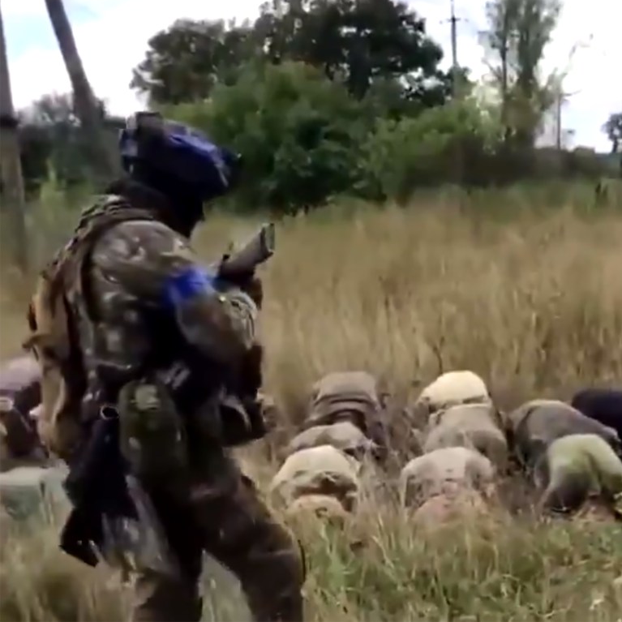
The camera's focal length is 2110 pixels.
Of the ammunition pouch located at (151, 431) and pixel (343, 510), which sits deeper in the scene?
Pixel (343, 510)
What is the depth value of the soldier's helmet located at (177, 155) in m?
About 4.75 m
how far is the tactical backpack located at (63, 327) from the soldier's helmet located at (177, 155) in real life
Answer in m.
About 0.47 m
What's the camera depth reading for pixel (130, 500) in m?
About 4.82 m
